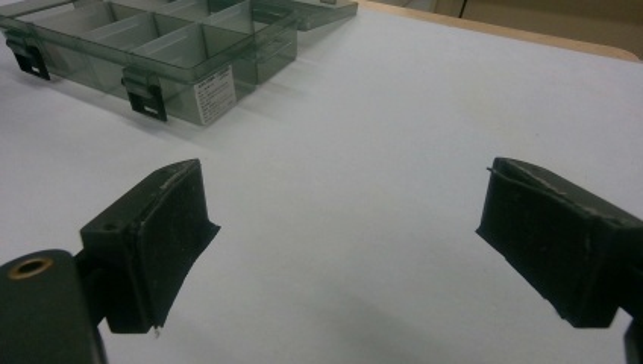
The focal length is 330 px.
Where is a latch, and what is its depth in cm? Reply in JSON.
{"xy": [140, 81], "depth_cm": 19.9}
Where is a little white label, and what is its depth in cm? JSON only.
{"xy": [216, 94], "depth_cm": 21.4}
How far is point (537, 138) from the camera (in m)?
0.219
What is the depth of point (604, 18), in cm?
118.7
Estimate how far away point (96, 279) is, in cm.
6.2
